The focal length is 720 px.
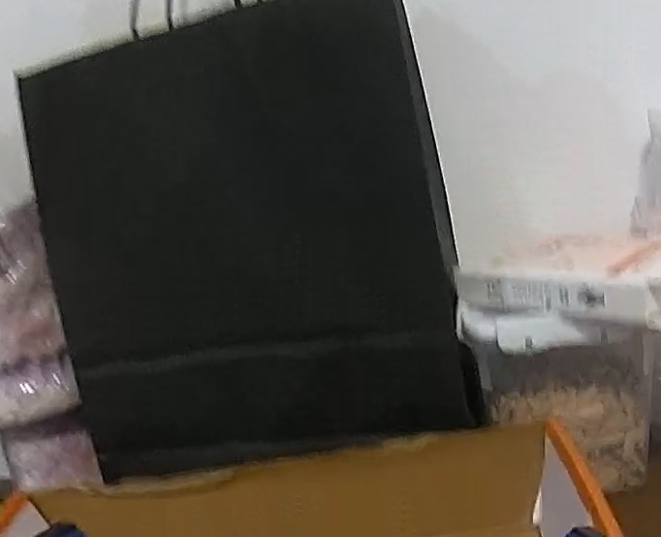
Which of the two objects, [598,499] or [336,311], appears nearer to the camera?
[598,499]

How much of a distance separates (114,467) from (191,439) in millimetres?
67

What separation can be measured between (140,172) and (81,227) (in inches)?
2.17

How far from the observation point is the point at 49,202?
17.08 inches

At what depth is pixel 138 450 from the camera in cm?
45.7

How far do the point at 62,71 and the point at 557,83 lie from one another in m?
0.317

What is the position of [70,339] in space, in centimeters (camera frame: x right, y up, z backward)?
(-17.1, -4.4, -45.1)

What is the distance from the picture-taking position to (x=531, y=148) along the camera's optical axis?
0.469m

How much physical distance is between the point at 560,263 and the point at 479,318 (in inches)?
2.28

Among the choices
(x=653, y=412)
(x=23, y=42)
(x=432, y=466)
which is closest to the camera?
(x=432, y=466)

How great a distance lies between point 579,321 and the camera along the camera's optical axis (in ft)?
1.210

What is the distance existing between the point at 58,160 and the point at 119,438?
7.36 inches

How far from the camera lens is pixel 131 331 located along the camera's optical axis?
1.445ft

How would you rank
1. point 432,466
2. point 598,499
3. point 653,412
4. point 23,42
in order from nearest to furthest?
point 598,499, point 432,466, point 653,412, point 23,42

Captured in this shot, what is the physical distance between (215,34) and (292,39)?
0.046 m

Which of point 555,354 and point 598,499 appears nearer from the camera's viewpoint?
point 598,499

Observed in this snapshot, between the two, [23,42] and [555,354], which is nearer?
[555,354]

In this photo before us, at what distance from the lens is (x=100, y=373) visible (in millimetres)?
450

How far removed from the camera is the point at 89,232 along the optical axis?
43.3 cm

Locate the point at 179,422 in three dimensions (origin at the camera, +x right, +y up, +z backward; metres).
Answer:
(-0.096, -0.097, -0.444)

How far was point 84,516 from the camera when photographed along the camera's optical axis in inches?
16.06

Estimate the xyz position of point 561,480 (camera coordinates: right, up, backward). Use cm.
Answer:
(11.9, -10.6, -34.4)

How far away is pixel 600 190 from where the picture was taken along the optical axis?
465 mm
